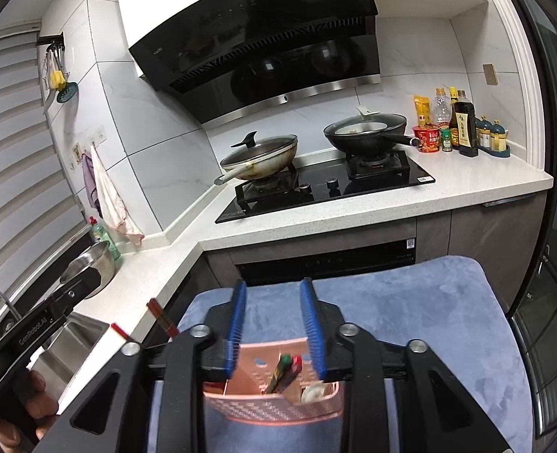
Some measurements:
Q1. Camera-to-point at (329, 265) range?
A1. 710mm

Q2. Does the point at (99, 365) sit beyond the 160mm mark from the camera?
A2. Yes

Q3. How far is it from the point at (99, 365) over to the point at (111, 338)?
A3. 86mm

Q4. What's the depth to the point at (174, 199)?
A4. 853mm

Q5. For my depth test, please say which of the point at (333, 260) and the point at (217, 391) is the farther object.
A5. The point at (333, 260)

